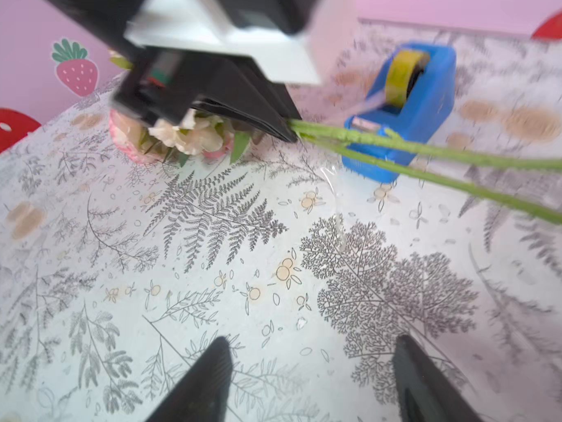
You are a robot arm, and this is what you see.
how much sideways and how much vertical for the gripper to target the yellowish tape roll
Use mm. Number only. Use signs: + is right and down.
Answer:
(72, -79)
tcp to the yellowish tape roll along the approach axis, how far
Use mm. Number only.
Answer:
170
